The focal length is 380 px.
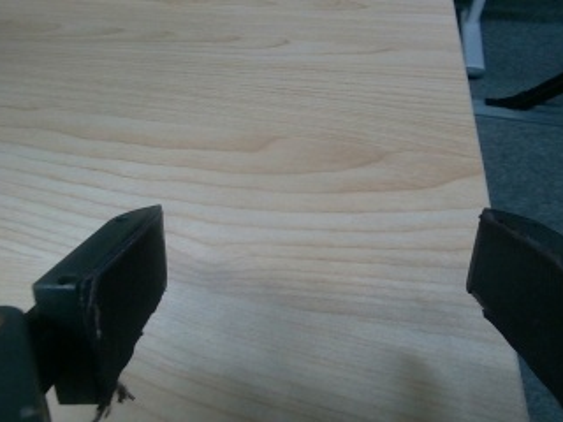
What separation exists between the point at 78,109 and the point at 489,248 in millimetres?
205

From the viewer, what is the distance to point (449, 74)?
0.216m

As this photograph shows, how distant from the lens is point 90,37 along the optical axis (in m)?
0.258

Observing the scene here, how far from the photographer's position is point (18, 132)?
0.630 ft

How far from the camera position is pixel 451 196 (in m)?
0.157

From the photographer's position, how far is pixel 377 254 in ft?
0.459

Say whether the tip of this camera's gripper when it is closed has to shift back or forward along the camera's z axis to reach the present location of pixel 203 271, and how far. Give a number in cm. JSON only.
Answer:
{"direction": "forward", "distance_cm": 2.4}

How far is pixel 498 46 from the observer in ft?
4.695

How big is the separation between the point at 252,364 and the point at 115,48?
0.225 meters

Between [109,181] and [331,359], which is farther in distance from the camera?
[109,181]

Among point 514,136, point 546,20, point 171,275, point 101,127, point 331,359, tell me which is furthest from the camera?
point 546,20

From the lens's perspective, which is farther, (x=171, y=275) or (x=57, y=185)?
(x=57, y=185)

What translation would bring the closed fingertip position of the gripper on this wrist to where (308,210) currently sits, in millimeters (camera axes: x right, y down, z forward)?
(3, -9, 42)

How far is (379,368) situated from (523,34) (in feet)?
5.930

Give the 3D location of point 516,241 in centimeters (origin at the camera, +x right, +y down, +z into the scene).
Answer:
(4.8, 0.6, 7.7)

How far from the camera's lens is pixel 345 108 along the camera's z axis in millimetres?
198

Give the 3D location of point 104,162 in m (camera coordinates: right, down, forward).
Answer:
(-0.082, -0.022, 0.175)

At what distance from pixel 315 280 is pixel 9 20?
0.310 m

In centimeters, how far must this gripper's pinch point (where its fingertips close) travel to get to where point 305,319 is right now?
2.9

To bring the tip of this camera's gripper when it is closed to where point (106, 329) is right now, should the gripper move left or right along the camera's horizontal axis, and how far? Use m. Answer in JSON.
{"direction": "left", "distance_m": 0.040}

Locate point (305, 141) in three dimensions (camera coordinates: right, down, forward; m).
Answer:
(0.011, -0.033, 0.182)

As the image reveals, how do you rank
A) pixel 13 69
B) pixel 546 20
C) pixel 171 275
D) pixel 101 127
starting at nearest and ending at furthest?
1. pixel 171 275
2. pixel 101 127
3. pixel 13 69
4. pixel 546 20

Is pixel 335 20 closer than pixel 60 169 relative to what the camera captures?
No

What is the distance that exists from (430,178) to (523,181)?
100.3 centimetres

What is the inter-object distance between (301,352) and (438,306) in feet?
0.158

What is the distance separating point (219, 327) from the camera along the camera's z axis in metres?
0.123

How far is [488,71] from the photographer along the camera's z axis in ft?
4.327
